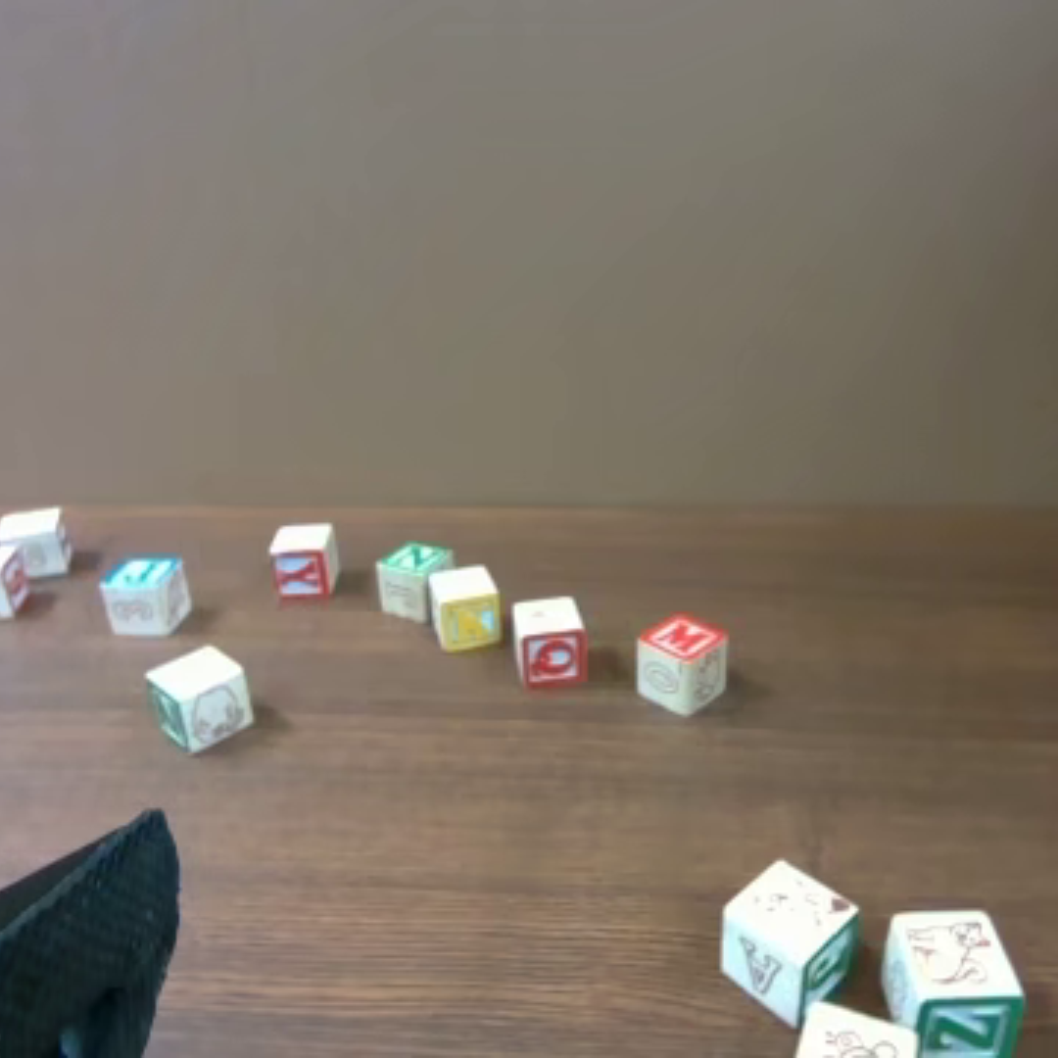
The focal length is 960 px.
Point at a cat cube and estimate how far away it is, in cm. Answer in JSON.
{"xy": [786, 956], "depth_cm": 28.1}
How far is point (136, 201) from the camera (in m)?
0.56
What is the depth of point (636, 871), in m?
0.35
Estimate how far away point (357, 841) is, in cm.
36.2
